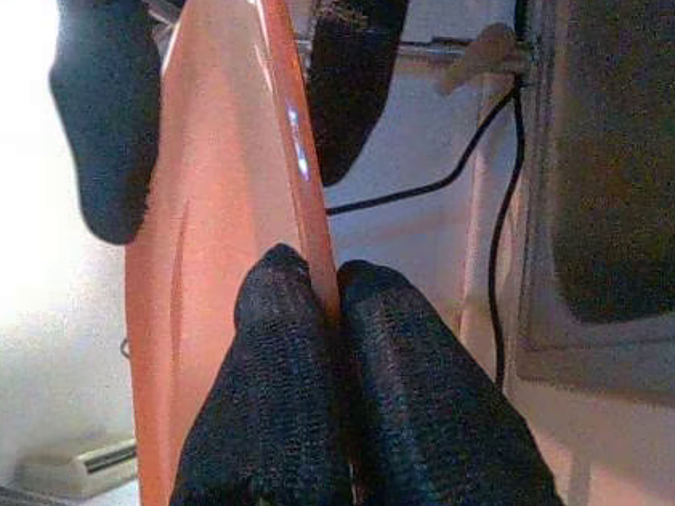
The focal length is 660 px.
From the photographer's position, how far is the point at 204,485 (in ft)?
0.20

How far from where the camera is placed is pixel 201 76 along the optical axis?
18.0 cm

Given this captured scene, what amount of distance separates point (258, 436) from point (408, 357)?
0.72 inches

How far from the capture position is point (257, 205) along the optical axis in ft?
0.50

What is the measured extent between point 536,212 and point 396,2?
0.38 metres

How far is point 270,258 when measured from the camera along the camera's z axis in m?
0.09

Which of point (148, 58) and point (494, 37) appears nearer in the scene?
point (148, 58)

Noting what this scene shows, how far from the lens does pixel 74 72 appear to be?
0.13 metres

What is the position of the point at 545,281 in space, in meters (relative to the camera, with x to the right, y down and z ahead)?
(0.143, 0.019, 0.466)

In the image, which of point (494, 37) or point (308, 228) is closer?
point (308, 228)

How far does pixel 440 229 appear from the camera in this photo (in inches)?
22.75

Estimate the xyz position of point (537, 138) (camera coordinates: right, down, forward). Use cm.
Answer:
(15.6, -9.0, 52.4)

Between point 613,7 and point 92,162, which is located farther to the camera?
point 613,7

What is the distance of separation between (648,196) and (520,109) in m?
0.14

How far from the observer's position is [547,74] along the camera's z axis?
522 mm

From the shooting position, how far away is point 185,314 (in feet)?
0.74

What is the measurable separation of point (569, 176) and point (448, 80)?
0.12 meters
